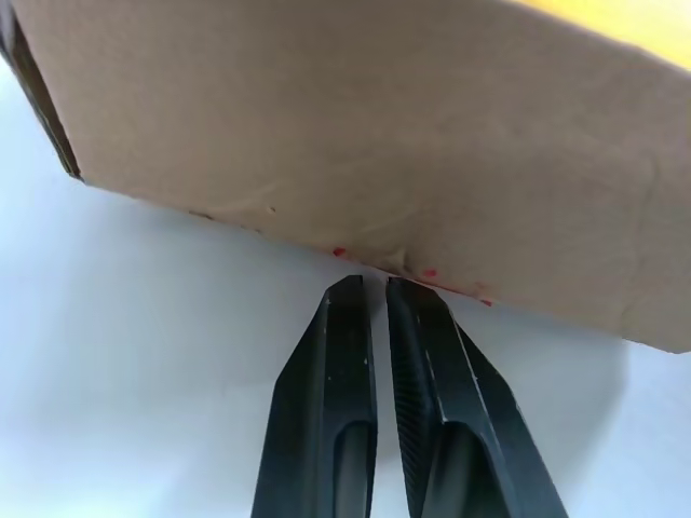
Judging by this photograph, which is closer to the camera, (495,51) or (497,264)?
(495,51)

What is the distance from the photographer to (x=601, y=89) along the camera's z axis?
5.4cm

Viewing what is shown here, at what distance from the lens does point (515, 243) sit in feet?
0.222

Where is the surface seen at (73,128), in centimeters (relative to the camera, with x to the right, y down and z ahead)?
(-3.8, -1.9, 6.1)

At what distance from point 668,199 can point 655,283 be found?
18 millimetres

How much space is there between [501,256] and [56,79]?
0.070 m

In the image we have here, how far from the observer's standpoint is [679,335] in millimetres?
82

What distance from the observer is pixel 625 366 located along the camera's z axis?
0.344ft

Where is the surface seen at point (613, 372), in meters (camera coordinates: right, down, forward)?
(0.066, 0.027, 0.103)

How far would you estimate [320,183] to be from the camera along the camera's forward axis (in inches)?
2.48

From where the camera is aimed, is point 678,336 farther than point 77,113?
Yes

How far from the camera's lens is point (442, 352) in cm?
6.6

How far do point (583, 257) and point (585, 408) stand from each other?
52 millimetres

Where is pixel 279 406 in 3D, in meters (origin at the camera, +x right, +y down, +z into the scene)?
(-0.009, 0.021, 0.064)

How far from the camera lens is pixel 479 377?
0.065 m

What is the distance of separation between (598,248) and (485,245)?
17 mm

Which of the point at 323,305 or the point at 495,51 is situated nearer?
the point at 495,51

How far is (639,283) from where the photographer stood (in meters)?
0.070

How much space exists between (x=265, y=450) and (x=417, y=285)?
3.8cm

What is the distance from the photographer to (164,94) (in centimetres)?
5.6
